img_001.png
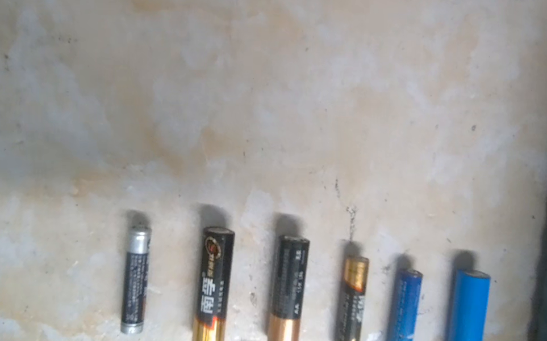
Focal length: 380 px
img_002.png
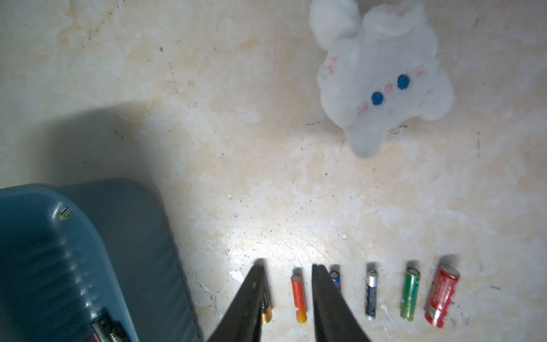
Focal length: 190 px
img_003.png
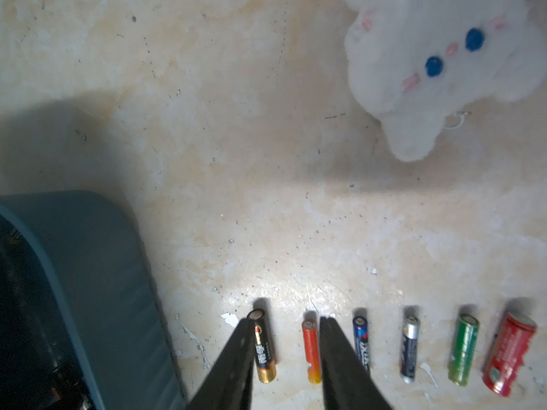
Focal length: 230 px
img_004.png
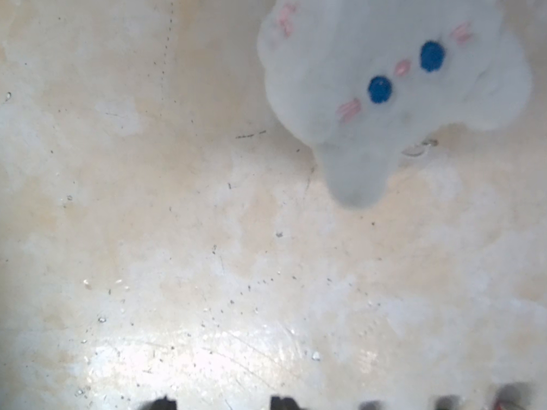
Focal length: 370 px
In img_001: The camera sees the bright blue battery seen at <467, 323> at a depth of 18 cm.
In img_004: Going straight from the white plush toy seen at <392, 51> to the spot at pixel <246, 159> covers 6 cm.
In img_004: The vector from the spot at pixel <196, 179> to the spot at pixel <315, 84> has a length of 6 cm.
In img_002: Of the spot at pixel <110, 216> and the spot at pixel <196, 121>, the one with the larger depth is the spot at pixel <196, 121>.
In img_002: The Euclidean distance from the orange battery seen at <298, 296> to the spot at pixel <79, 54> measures 29 cm.
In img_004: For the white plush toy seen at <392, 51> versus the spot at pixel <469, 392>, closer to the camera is the white plush toy seen at <392, 51>.
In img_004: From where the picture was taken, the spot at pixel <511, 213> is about 17 cm away.
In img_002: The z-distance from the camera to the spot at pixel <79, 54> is 18 cm.
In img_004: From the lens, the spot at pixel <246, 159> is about 15 cm away.
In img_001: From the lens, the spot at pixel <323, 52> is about 17 cm away.
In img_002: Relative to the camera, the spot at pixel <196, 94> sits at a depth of 17 cm.
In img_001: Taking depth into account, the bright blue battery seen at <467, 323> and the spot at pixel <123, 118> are 18 cm apart.
